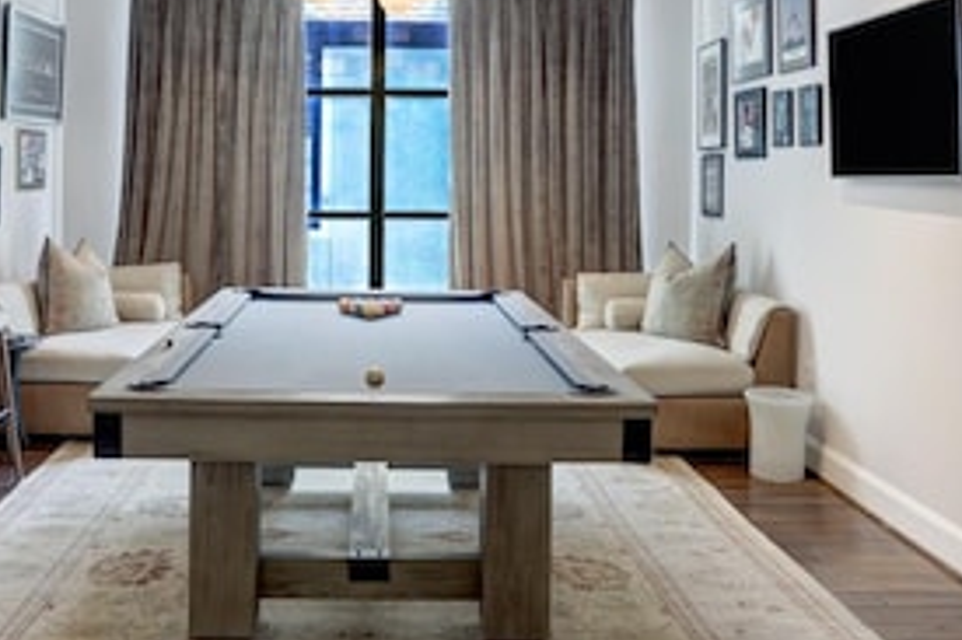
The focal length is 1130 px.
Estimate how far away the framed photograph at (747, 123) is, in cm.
594.3
